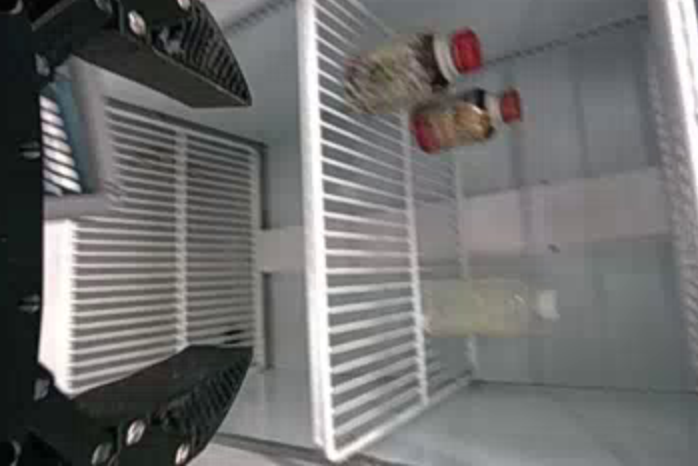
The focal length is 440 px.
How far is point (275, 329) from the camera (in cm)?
89.5
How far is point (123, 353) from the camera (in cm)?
67.6
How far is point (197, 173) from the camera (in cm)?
81.8
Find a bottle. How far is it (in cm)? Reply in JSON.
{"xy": [399, 75], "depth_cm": 39.7}
